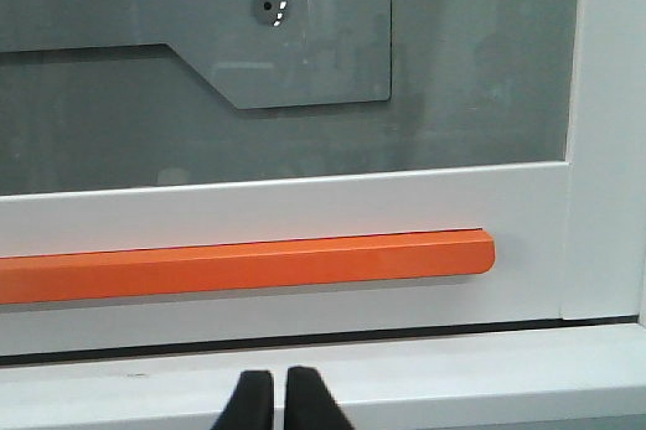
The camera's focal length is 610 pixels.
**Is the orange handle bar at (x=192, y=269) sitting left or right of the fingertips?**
Left.

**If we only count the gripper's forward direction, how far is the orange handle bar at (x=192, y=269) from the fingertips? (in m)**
0.239 m.

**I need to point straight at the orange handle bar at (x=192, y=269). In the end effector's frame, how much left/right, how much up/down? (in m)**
0.049 m to the left, 0.066 m down.

